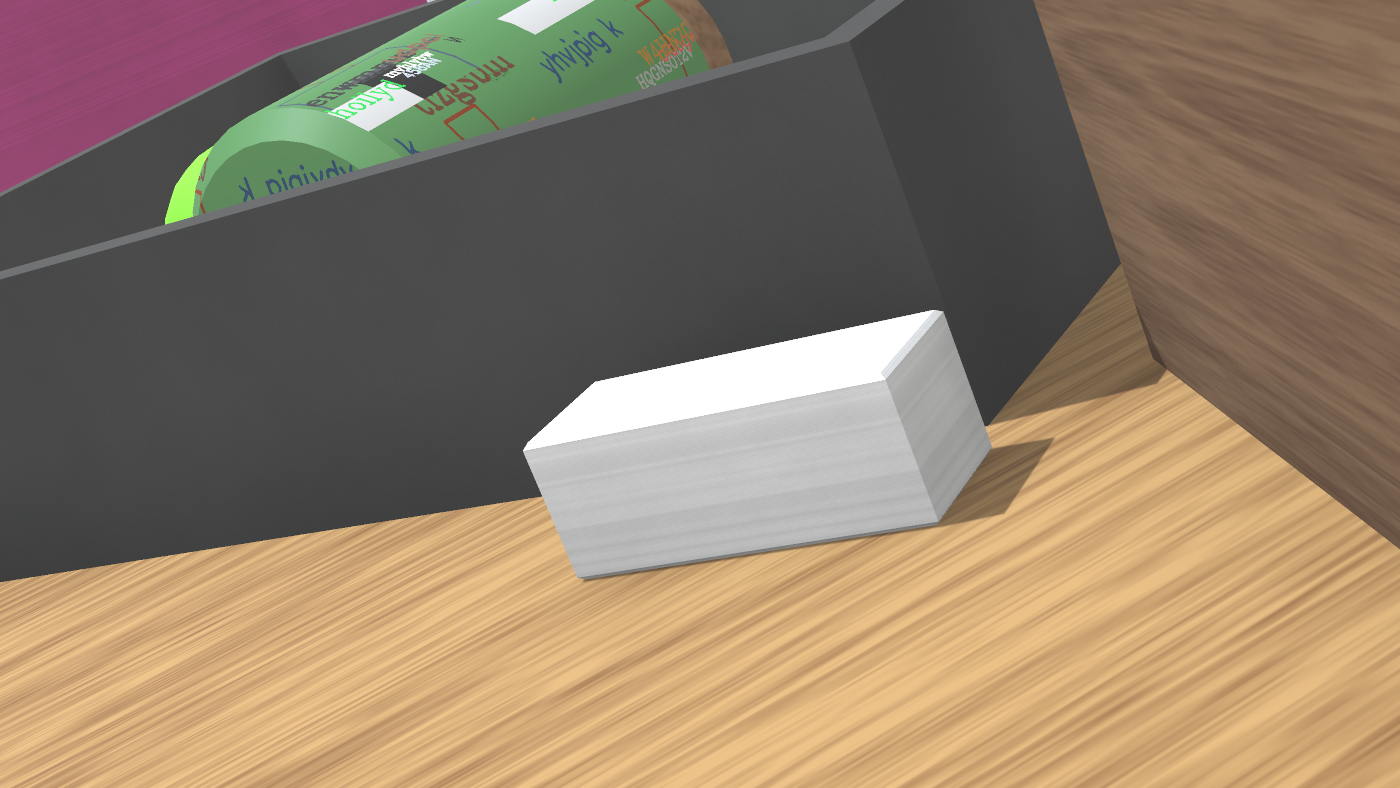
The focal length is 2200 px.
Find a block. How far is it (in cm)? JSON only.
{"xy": [763, 449], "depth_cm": 37.5}
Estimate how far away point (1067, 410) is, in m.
0.394
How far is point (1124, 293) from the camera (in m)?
0.443
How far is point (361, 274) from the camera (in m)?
0.458
